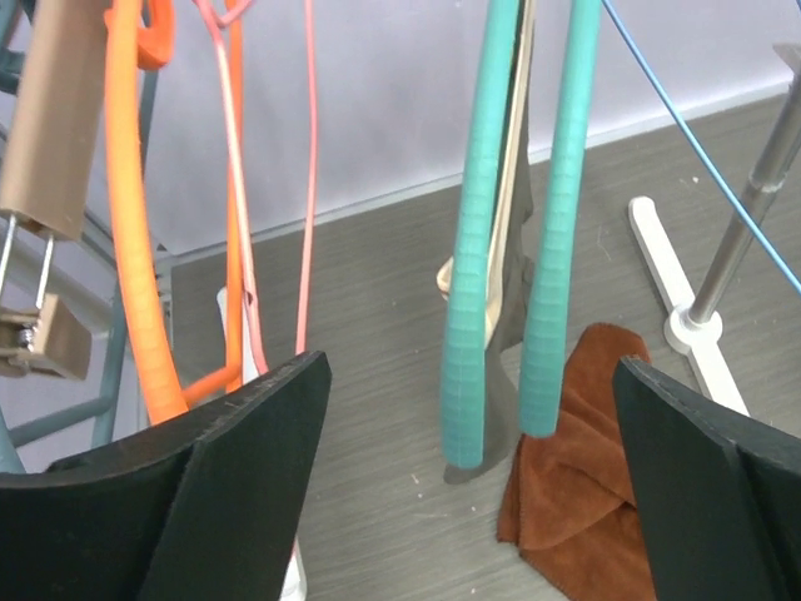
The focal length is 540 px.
the rust-brown cloth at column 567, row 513 sideways distance from gripper - 8.6 cm to the right
the rust-brown cloth camera range - 49.4 cm
